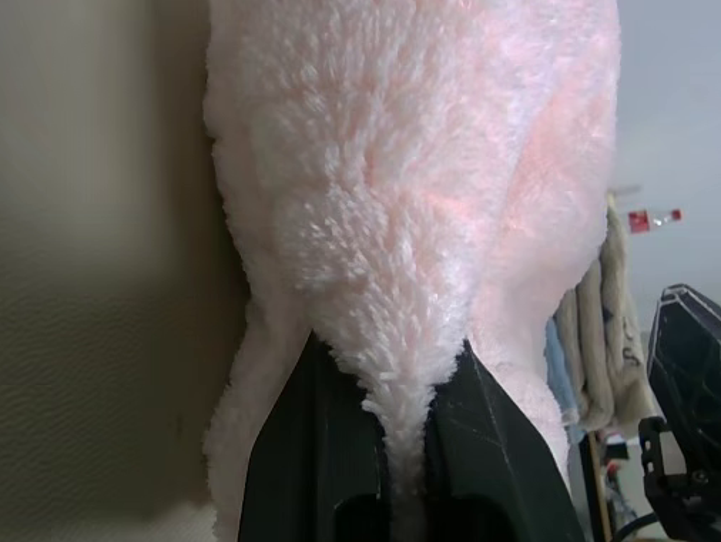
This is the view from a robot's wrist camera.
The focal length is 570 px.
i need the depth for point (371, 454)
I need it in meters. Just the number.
0.061
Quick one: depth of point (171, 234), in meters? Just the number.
0.094
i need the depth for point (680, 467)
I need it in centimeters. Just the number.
20.0
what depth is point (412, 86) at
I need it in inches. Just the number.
2.6
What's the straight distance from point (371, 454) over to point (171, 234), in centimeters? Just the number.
5.4
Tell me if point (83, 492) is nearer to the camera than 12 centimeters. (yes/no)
Yes
